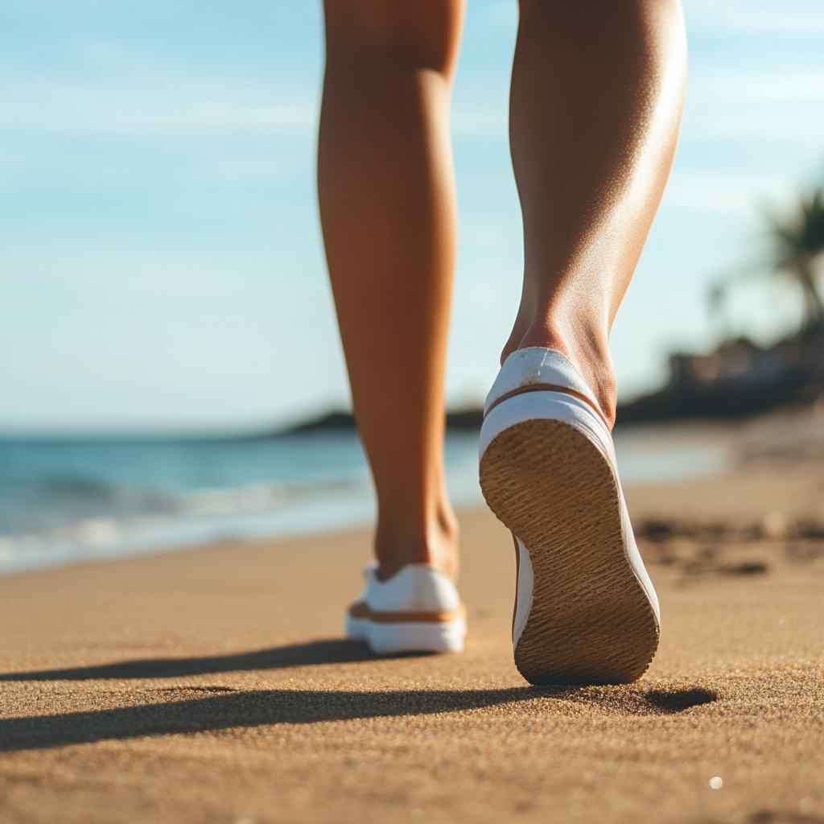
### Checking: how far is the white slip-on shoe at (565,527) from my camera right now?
The distance from the camera to the white slip-on shoe at (565,527) is 0.985 m.

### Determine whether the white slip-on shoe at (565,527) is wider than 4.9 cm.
yes

